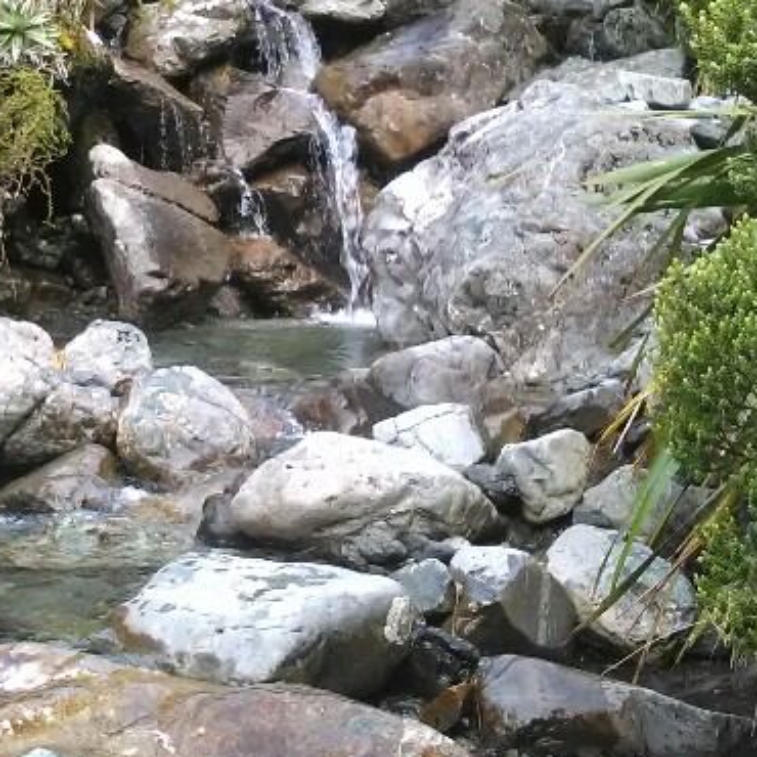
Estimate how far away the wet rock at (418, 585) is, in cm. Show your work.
Edges: (409, 561), (447, 614)
Physical size ≈ 24.0 cm
Apparent size = √((447 - 409)² + (614 - 561)²) = 65 px
Focal length ≈ 1410 px
Distance = focal length · physical size / apparent size = 1410 · 24.0 / 65 = 520.6 cm
